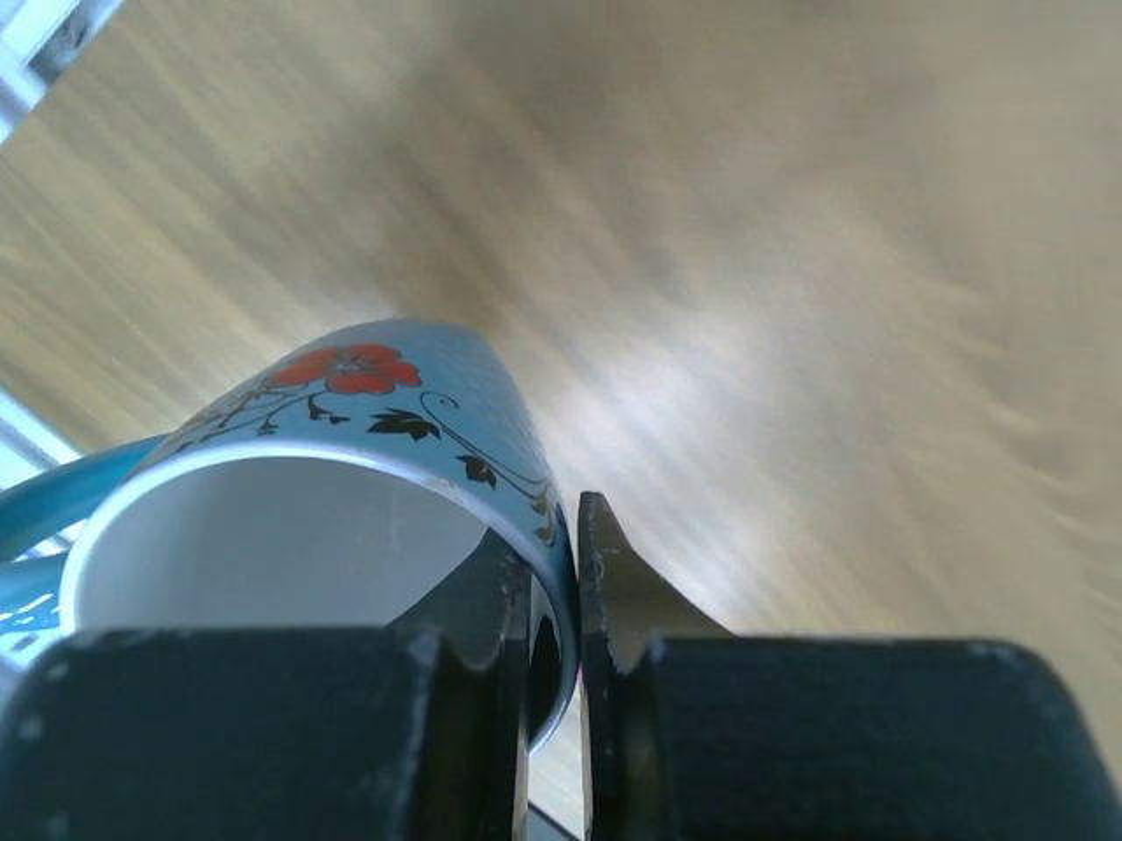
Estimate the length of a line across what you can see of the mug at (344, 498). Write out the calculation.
True size ≈ 6.6 cm
Edge pixels: (152, 452), (571, 554)
Apparent size = √((571 - 152)² + (554 - 452)²) = 431 px
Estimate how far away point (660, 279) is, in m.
0.228
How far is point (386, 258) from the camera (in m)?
0.224
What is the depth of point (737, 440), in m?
0.260
